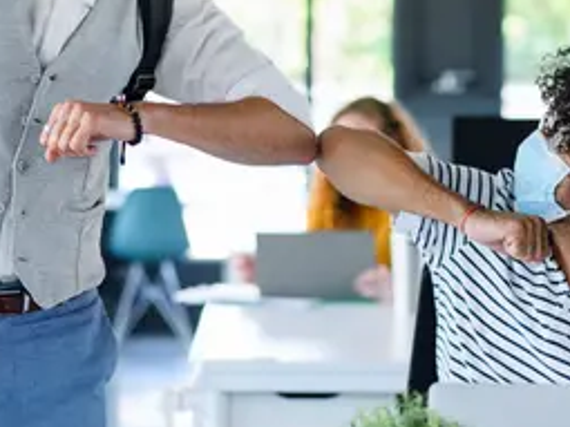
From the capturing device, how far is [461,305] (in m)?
2.69

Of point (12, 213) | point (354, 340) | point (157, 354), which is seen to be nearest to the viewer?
point (12, 213)

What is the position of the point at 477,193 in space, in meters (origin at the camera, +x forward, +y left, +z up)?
(2.90, -0.30, 0.03)

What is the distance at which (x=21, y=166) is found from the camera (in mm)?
2453

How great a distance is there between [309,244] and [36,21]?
9.16 ft

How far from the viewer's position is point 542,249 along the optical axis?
2552 millimetres

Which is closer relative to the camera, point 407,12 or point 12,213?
point 12,213

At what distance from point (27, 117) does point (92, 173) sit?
175 millimetres

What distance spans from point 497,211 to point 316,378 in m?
1.34

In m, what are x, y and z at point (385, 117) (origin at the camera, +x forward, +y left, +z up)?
(5.66, -0.30, 0.29)

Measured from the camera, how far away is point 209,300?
205 inches

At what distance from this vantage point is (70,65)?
2.50m

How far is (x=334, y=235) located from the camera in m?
5.28

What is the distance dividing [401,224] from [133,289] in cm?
734

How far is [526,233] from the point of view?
99.9 inches

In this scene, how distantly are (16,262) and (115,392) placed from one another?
19.8 feet

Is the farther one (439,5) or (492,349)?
(439,5)

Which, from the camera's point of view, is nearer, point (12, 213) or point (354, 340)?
point (12, 213)

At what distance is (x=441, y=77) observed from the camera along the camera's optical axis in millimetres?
10504

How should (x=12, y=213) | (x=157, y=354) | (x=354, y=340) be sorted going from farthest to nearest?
(x=157, y=354)
(x=354, y=340)
(x=12, y=213)

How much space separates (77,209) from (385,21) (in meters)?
8.11

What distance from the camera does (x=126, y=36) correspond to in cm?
257

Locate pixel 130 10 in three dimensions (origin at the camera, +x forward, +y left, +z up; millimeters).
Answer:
(2575, 213, 281)
